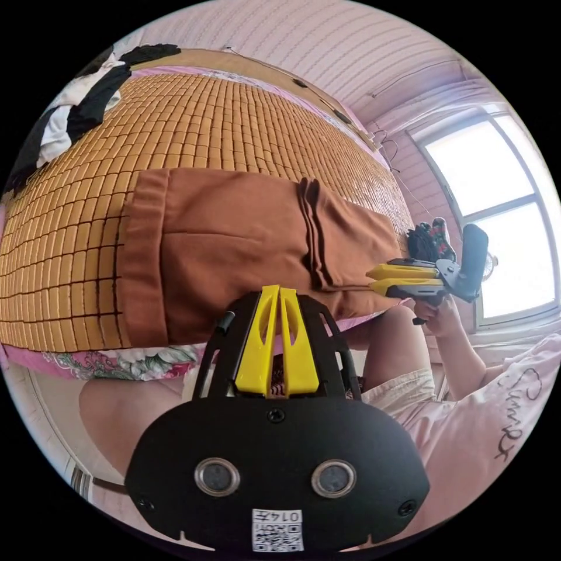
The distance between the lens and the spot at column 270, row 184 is 23.3 cm.
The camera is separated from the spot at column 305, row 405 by 4.9 cm.
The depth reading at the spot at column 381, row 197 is 64.7 cm.
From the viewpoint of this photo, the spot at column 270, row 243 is 20.7 cm away.
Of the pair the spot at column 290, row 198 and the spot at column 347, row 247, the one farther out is the spot at column 347, row 247.
